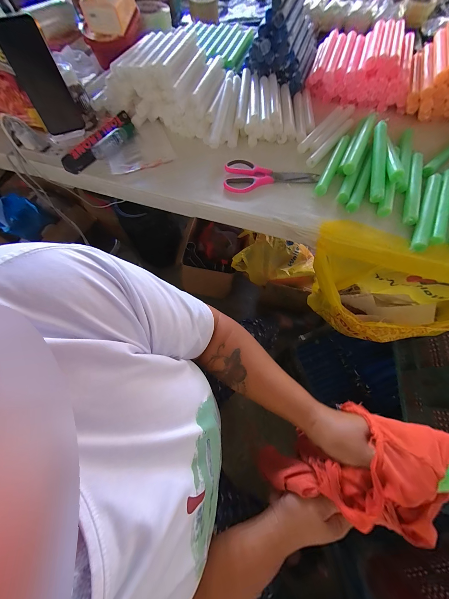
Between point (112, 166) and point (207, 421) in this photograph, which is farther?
point (112, 166)

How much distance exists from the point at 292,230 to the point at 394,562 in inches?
32.55

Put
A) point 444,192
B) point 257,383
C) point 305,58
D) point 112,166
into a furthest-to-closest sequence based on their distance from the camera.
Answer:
point 305,58 > point 112,166 > point 444,192 > point 257,383

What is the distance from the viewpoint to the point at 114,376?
16.2 centimetres

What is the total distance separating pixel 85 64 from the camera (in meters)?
0.663

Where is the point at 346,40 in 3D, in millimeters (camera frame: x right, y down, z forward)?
(340, -723, 593)

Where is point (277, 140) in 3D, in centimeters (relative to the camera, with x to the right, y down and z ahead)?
(13.1, -39.1, 52.3)

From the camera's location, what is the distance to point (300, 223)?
1.348ft

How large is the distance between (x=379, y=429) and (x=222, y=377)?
20.1 cm

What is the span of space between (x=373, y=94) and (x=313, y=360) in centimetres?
86.7

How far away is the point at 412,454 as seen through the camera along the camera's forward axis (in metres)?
0.218

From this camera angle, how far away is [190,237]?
113.0cm

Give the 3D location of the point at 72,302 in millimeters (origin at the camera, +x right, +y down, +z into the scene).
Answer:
(-108, 2, 151)

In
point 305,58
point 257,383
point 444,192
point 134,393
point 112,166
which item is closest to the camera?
point 134,393

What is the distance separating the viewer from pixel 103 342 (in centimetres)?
15.9

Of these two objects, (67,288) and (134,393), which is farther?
(134,393)

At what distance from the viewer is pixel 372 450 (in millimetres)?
233

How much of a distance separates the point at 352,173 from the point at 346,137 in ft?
0.488

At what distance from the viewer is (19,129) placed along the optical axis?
0.473 m

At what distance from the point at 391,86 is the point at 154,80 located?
58.5 cm

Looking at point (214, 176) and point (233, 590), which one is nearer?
point (233, 590)

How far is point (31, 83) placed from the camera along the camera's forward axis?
50.0 centimetres

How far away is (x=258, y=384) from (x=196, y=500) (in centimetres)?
14.5
